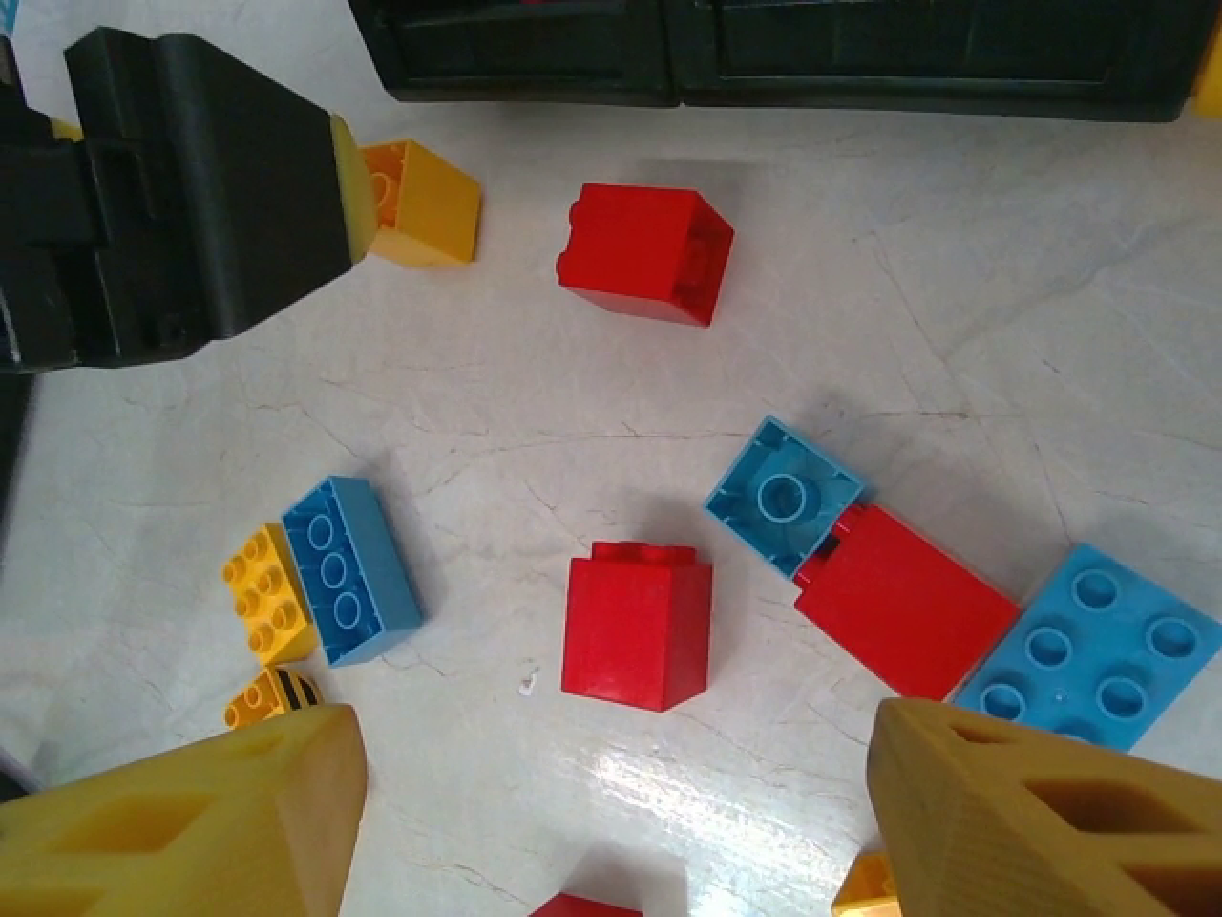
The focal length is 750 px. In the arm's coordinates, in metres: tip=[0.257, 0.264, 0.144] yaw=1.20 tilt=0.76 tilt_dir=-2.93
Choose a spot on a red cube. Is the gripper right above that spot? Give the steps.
Red cube: pixel (640, 619)
Going straight down, the gripper lands at: (836, 650)
Gap right in the picture ≈ -0.044 m
Gap up in the picture ≈ 0.010 m
Picture right, in the arm's axes = (cos(yaw), sin(yaw)) = (cos(1.20), sin(1.20)) = (0.362, 0.932)
Picture up, in the arm's axes = (-sin(yaw), cos(yaw)) = (-0.932, 0.362)
Move = gap right × picture right + gap up × picture up = -0.044 × (0.362, 0.932) + 0.010 × (-0.932, 0.362) = (-0.025, -0.037) m
New position = tip + move = (0.257, 0.264) + (-0.025, -0.037) = (0.232, 0.227) m
Distance to move = √((-0.025)² + (-0.037)²) = 0.045 m
Lined up (within 0.02 m)? 0.045 ≥ 0.02, so no
